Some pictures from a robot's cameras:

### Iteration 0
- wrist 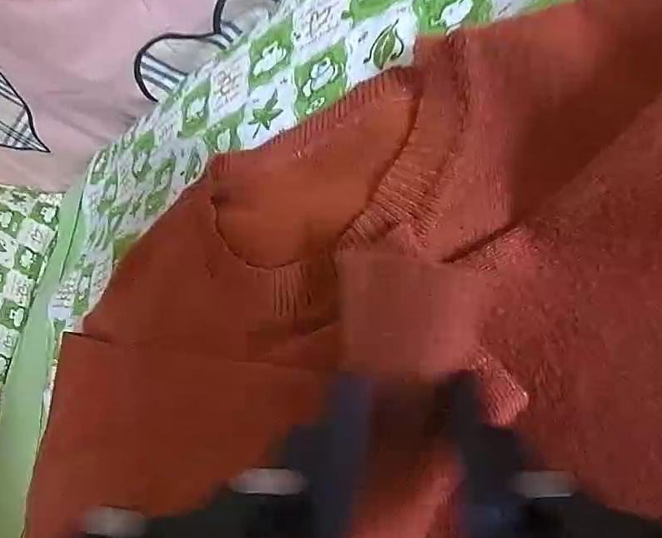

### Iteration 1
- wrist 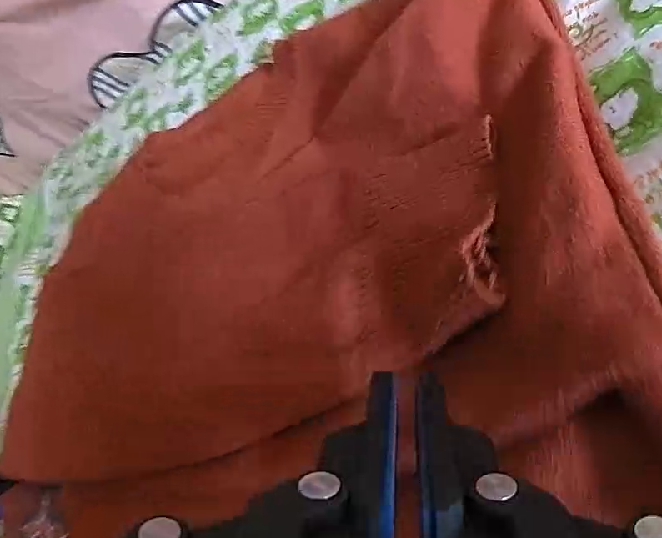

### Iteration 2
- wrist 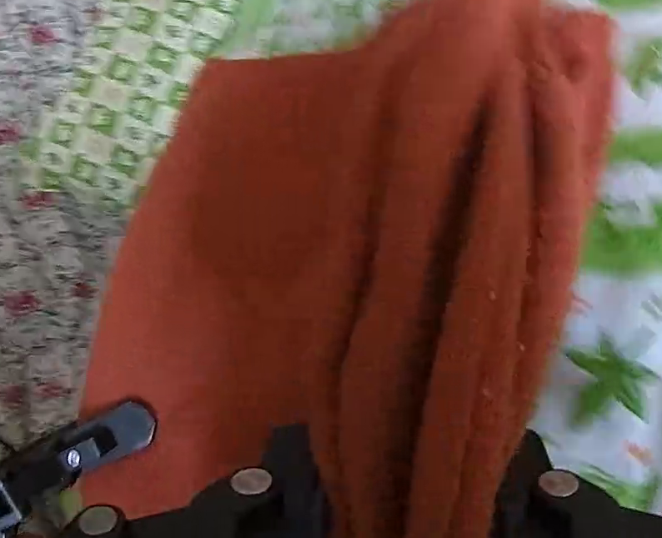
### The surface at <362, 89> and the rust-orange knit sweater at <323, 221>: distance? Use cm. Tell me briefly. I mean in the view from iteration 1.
~6.7cm

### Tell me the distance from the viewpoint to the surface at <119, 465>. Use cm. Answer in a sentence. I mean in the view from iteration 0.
I'd say 23.2cm.

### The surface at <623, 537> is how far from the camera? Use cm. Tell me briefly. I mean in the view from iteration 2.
6.0cm from the camera.

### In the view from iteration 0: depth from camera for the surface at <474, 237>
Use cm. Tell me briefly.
Looks like 16.2cm.

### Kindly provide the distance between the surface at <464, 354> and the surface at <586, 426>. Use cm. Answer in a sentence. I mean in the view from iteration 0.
The distance is about 4.1cm.

